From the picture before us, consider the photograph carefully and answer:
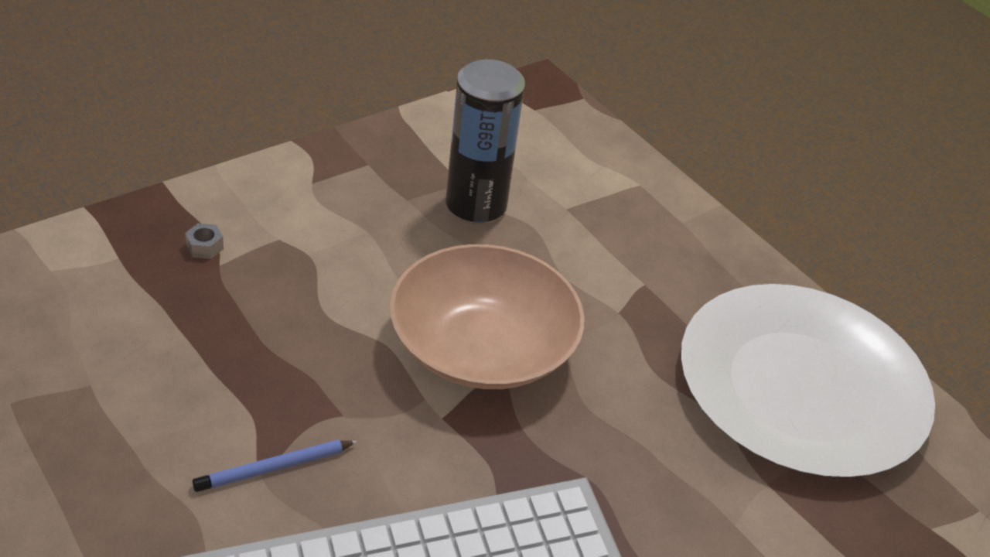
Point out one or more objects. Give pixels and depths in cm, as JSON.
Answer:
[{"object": "bowl", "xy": [486, 316], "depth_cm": 91.4}, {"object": "pen", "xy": [270, 465], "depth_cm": 78.7}]

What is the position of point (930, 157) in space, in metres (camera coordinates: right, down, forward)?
(0.984, -0.274, 2.674)

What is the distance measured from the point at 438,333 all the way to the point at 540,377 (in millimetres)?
101

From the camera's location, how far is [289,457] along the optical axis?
31.19 inches

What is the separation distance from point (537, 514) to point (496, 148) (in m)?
0.308

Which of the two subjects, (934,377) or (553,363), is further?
(934,377)

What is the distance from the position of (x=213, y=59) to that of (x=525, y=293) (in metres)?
1.924

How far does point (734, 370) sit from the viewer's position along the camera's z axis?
0.900 meters

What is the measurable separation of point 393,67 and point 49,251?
1.850 meters

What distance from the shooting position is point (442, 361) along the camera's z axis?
87.5 centimetres

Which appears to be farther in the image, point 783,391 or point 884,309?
point 884,309

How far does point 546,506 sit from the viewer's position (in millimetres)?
775

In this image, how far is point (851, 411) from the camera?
88.2 cm

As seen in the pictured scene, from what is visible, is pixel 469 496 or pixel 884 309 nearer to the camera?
pixel 469 496

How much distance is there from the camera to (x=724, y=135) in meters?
2.652

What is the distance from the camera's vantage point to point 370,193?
1.012m

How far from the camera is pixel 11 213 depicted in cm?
223.1

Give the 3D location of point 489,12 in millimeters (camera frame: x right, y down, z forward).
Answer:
(-14, -657, 2925)
